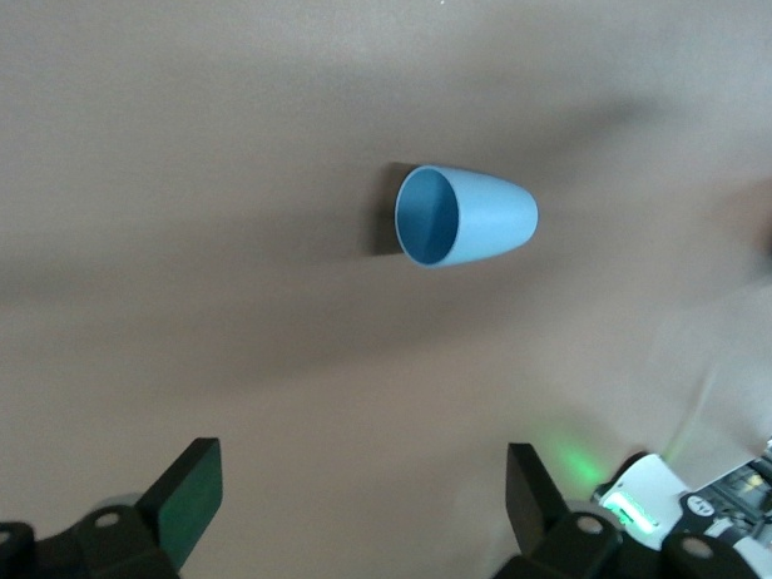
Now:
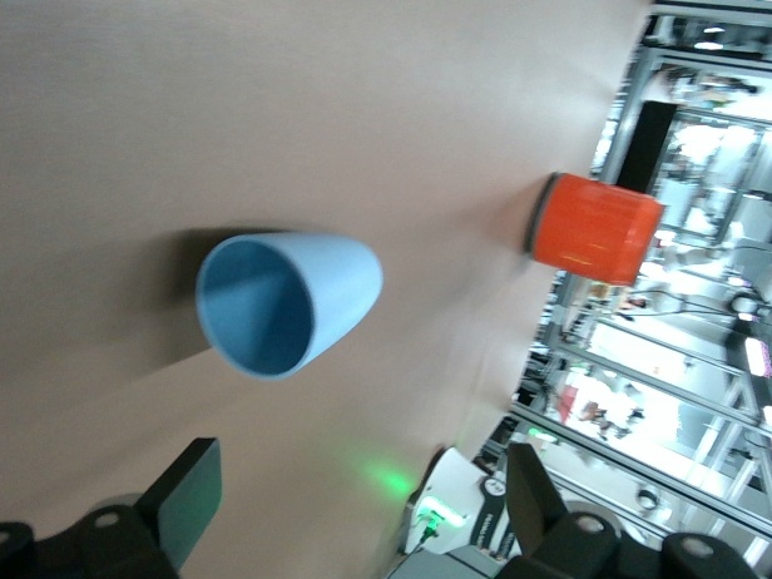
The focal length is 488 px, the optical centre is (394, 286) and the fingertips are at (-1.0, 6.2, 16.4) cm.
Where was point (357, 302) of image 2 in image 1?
[508, 234]
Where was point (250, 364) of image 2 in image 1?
[417, 256]
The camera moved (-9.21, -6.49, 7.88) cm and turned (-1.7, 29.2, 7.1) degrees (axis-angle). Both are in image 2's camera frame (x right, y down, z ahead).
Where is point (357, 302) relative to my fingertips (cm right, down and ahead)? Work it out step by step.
Match in image 1: (508, 234)
Lens distortion: small
Corrected for the turn = (508, 234) rotated by (1.7, -29.2, -7.1) degrees = (246, 220)
Shift in x = 246 - 357 = -111 px
Pixels from centre = 246 - 394 = -148 px
Depth = (focal length * move right - pixels from centre * move ahead) / shift = (488 * (-9.21) - (-148) * 7.88) / (-111) = (-4494.48 - (-1166.24)) / (-111) = -3328.24 / (-111) = 30.0 cm
Right of the camera = (x - centre x) * depth / focal length = (357 - 394) * 30.0 / 488 = -2.3 cm
Down from the camera = (y - centre y) * depth / focal length = (302 - 286) * 30.0 / 488 = 1.0 cm
From the fingertips = (right, down, depth) - fingertips = (-2.3, 1.0, 30.0) - (-1.0, 6.2, 16.4) = (-1.3, -5.2, 13.6) cm
Would the fingertips close on that exact spot? no
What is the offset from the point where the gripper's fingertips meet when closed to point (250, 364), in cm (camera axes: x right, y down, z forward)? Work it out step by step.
Match in image 1: (417, 256)
Lens distortion: small
Corrected for the turn = (417, 256) rotated by (1.7, -29.2, -7.1) degrees = (145, 251)
Shift in y = 251 - 364 = -113 px
Pixels from centre = 251 - 286 = -35 px
Depth = (focal length * move down - pixels from centre * move ahead) / shift = (488 * (-6.49) - (-35) * 7.88) / (-113) = (-3167.12 - (-275.8)) / (-113) = -2891.32 / (-113) = 25.6 cm
Right of the camera = (x - centre x) * depth / focal length = (250 - 394) * 25.6 / 488 = -7.6 cm
Down from the camera = (y - centre y) * depth / focal length = (364 - 286) * 25.6 / 488 = 4.1 cm
From the fingertips = (right, down, depth) - fingertips = (-7.6, 4.1, 25.6) - (-1.0, 6.2, 16.4) = (-6.6, -2.1, 9.2) cm
Would the fingertips close on that exact spot? no
